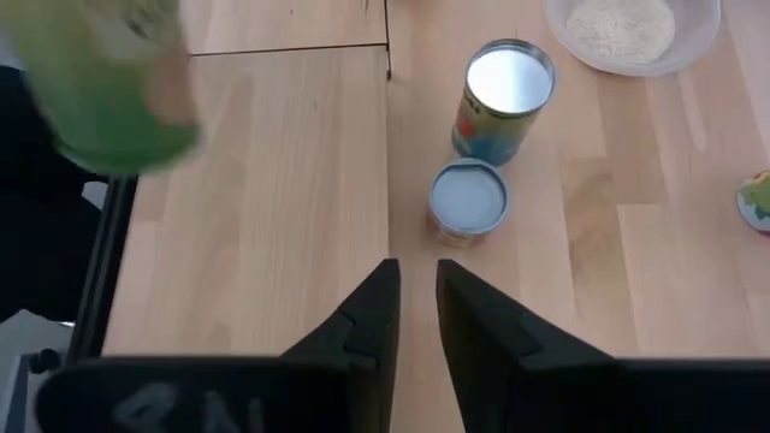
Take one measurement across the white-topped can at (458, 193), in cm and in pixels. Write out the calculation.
True size ≈ 6.4 cm
Edge pixels: (441, 171), (489, 233)
Size in pixels = √((489 − 441)² + (233 − 171)²) = 78 px
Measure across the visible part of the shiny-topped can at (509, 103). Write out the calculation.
True size ≈ 5.8 cm
Edge pixels: (464, 90), (538, 112)
Size in pixels = √((538 − 464)² + (112 − 90)²) = 77 px
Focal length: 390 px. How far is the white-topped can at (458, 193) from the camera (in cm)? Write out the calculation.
Distance from the camera = focal length × true size / size in pixels = 390 × 6.4 / 78 = 32.0 cm
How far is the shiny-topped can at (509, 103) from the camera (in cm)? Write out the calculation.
Distance from the camera = focal length × true size / size in pixels = 390 × 5.8 / 77 = 29.4 cm
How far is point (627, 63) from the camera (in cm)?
38.4
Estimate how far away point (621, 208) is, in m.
0.355
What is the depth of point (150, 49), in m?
0.163
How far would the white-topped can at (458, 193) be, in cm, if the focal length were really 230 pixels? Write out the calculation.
Distance from the camera = focal length × true size / size in pixels = 230 × 6.4 / 78 = 18.9 cm
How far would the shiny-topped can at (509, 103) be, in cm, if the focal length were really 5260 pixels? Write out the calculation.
Distance from the camera = focal length × true size / size in pixels = 5260 × 5.8 / 77 = 396.2 cm
